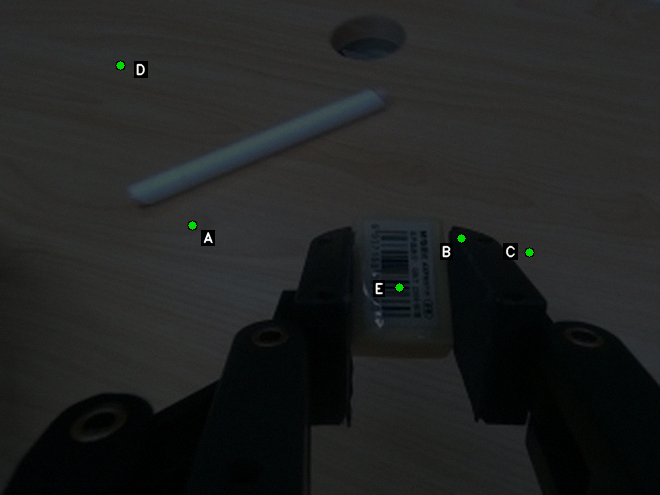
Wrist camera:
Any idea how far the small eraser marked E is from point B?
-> 1.7 cm
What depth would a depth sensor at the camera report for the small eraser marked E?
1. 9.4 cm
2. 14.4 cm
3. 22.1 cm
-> 1
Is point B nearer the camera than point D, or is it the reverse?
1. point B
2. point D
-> 1
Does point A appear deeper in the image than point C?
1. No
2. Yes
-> 2
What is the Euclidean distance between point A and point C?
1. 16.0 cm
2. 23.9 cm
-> 1
